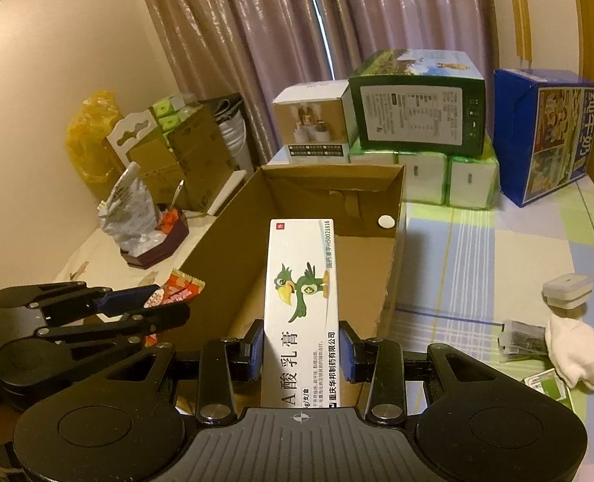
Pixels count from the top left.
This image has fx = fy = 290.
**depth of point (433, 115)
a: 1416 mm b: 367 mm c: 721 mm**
b: 367 mm

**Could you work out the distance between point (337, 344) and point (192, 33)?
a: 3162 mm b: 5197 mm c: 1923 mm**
c: 1923 mm

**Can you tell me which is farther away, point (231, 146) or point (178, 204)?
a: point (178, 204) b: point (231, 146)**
b: point (231, 146)

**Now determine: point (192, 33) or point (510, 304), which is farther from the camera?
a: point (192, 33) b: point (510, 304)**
a: point (192, 33)

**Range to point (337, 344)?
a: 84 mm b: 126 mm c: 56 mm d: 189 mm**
b: 126 mm

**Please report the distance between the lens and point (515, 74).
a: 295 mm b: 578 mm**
a: 295 mm

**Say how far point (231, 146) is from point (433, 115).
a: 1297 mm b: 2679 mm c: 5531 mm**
a: 1297 mm

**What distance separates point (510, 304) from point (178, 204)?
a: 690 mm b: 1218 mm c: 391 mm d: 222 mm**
b: 1218 mm

